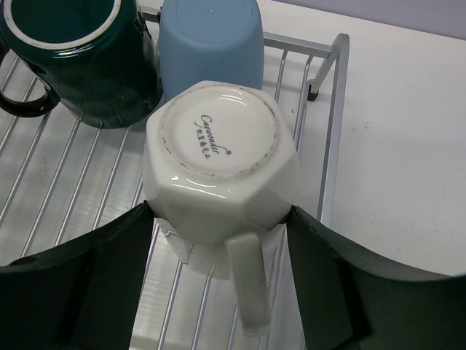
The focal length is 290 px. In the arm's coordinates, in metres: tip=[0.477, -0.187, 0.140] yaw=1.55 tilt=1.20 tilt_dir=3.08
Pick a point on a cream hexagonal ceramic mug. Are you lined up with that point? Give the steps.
Cream hexagonal ceramic mug: at (220, 176)
Spot straight below the gripper: (220, 210)
Offset right in the picture ~ -0.002 m
Offset up in the picture ~ 0.005 m
Picture right, in the arm's axes = (cos(yaw), sin(yaw)) = (cos(1.55), sin(1.55)) = (0.021, 1.000)
Picture up, in the arm's axes = (-sin(yaw), cos(yaw)) = (-1.000, 0.021)
Move = offset right * picture right + offset up * picture up = -0.002 * (0.021, 1.000) + 0.005 * (-1.000, 0.021) = (-0.005, -0.002) m
Goal = tip + move = (0.477, -0.187) + (-0.005, -0.002) = (0.472, -0.189) m
Distance to move = sqrt((-0.005)**2 + (-0.002)**2) = 0.005 m
Lined up (within 0.02 m)? 0.005 < 0.02, so yes
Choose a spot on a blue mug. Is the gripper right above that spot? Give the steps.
Blue mug: at (211, 39)
Spot straight below the gripper: (220, 210)
Offset right in the picture ~ -0.008 m
Offset up in the picture ~ 0.081 m
Picture right, in the arm's axes = (cos(yaw), sin(yaw)) = (cos(1.55), sin(1.55)) = (0.021, 1.000)
Picture up, in the arm's axes = (-sin(yaw), cos(yaw)) = (-1.000, 0.021)
Move = offset right * picture right + offset up * picture up = -0.008 * (0.021, 1.000) + 0.081 * (-1.000, 0.021) = (-0.081, -0.006) m
Goal = tip + move = (0.477, -0.187) + (-0.081, -0.006) = (0.396, -0.193) m
Distance to move = sqrt((-0.081)**2 + (-0.006)**2) = 0.081 m
Lined up (within 0.02 m)? 0.081 >= 0.02, so no
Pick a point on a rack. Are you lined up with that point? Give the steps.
Rack: at (92, 184)
Spot straight below the gripper: (220, 210)
Offset right in the picture ~ -0.116 m
Offset up in the picture ~ 0.048 m
Picture right, in the arm's axes = (cos(yaw), sin(yaw)) = (cos(1.55), sin(1.55)) = (0.021, 1.000)
Picture up, in the arm's axes = (-sin(yaw), cos(yaw)) = (-1.000, 0.021)
Move = offset right * picture right + offset up * picture up = -0.116 * (0.021, 1.000) + 0.048 * (-1.000, 0.021) = (-0.050, -0.115) m
Goal = tip + move = (0.477, -0.187) + (-0.050, -0.115) = (0.427, -0.302) m
Distance to move = sqrt((-0.050)**2 + (-0.115)**2) = 0.125 m
Lined up (within 0.02 m)? 0.125 >= 0.02, so no
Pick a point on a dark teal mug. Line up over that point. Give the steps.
Dark teal mug: at (89, 49)
Spot straight below the gripper: (220, 210)
Offset right in the picture ~ -0.078 m
Offset up in the picture ~ 0.091 m
Picture right, in the arm's axes = (cos(yaw), sin(yaw)) = (cos(1.55), sin(1.55)) = (0.021, 1.000)
Picture up, in the arm's axes = (-sin(yaw), cos(yaw)) = (-1.000, 0.021)
Move = offset right * picture right + offset up * picture up = -0.078 * (0.021, 1.000) + 0.091 * (-1.000, 0.021) = (-0.093, -0.076) m
Goal = tip + move = (0.477, -0.187) + (-0.093, -0.076) = (0.384, -0.263) m
Distance to move = sqrt((-0.093)**2 + (-0.076)**2) = 0.120 m
Lined up before moving (within 0.02 m)? 0.120 >= 0.02, so no
